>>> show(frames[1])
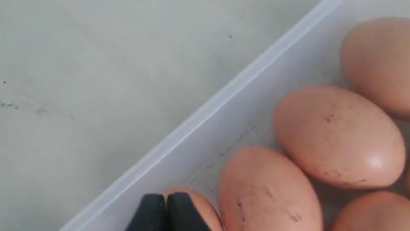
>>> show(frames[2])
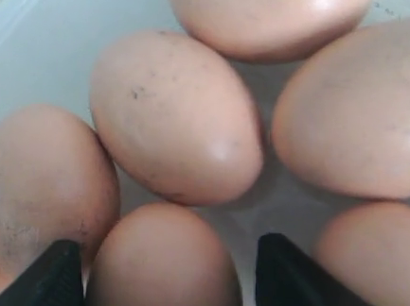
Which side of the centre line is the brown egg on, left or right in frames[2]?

left

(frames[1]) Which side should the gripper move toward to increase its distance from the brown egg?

left

